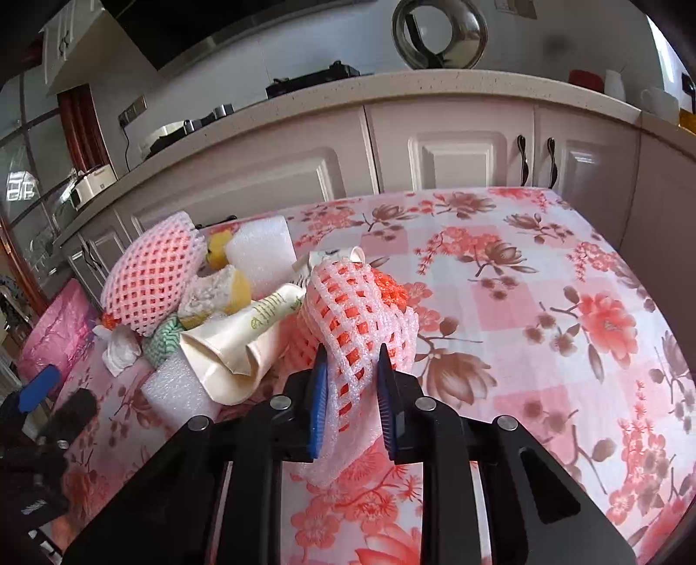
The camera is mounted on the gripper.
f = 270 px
The white foam block near (261,257) has a depth from the camera of 247 mm.
The distance of the cream tube near (244,335) from the white foam block near (261,257) is about 110 mm.
The depth of the floral tablecloth near (544,304) is 190 mm.
Of pixel (263,325) and pixel (300,121), the shallower in depth is pixel (263,325).
Looking through the camera, the cream tube near (244,335) is about 156 mm away.
The Euclidean distance from pixel (523,211) to the floral tablecloth near (544,304) measures 191 mm.
Comparing how far pixel (523,211) and pixel (185,299) are from the camera, the farther is pixel (523,211).
Measured from the camera, pixel (428,224) is 326 mm away.
